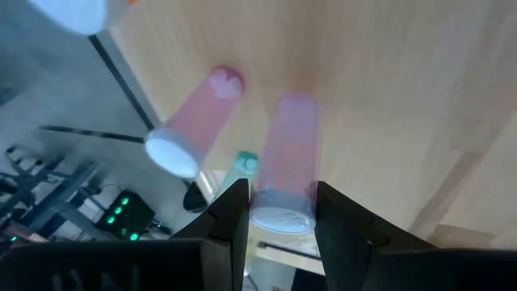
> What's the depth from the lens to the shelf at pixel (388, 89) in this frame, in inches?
5.0 inches
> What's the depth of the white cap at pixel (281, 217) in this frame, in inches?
3.6 inches
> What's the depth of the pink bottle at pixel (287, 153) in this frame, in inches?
4.1 inches
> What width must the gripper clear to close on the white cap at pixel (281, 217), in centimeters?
2.2 centimeters
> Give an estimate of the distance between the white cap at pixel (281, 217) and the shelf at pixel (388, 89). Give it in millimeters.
84 millimeters
